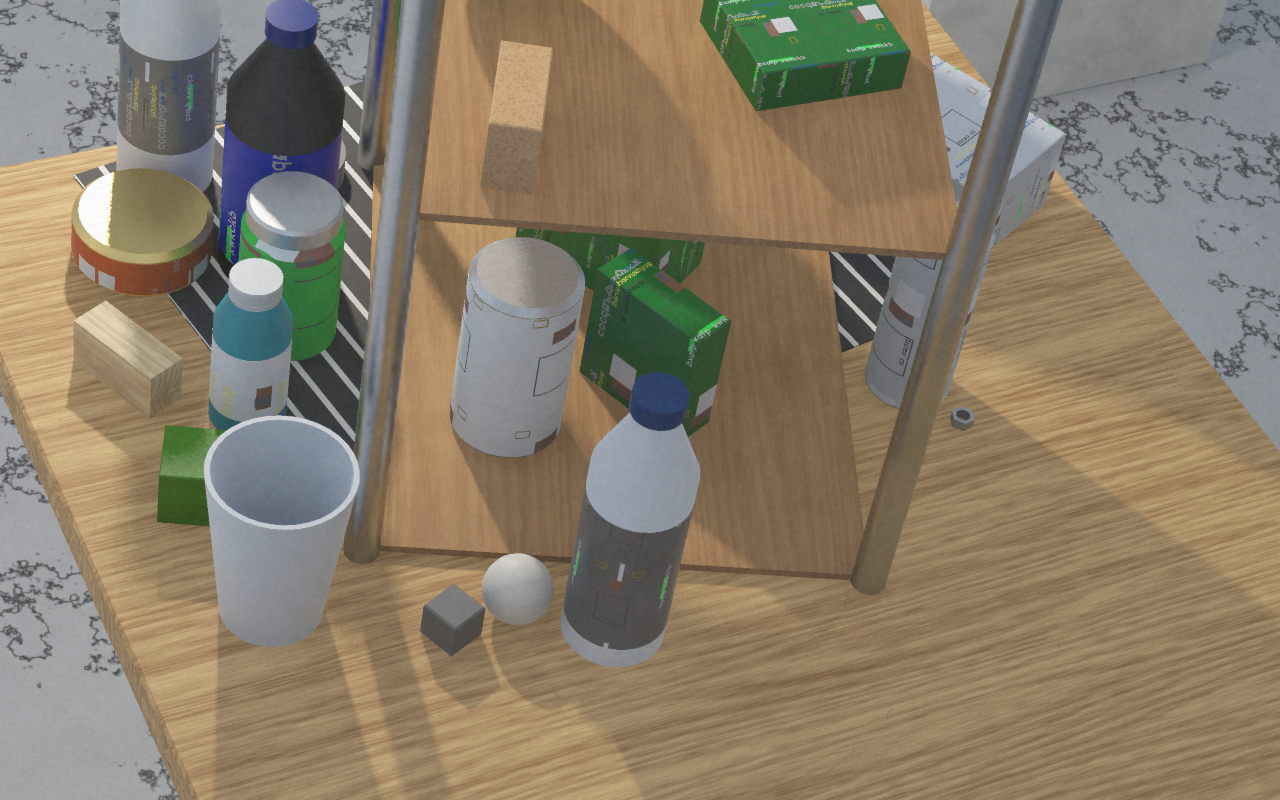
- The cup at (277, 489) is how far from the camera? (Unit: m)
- Approximately 1.63 metres.
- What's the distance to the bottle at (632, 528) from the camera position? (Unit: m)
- Approximately 1.58 metres.
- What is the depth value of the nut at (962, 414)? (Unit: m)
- Approximately 1.83 metres.
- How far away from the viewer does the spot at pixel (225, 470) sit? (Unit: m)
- Approximately 1.60 metres.
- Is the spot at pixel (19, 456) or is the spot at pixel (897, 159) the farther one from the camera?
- The spot at pixel (19, 456).
